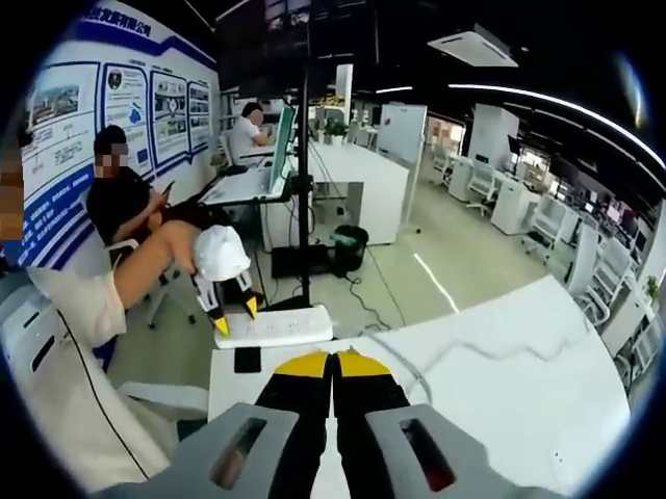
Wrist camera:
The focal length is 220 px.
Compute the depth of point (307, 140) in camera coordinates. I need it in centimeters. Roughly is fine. 67 centimeters
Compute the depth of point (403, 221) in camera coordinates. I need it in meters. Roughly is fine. 2.24 meters
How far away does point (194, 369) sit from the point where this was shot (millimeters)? 926 millimeters
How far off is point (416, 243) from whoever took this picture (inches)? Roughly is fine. 84 inches
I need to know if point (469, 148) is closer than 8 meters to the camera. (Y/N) Y
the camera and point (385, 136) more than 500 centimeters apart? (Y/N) N
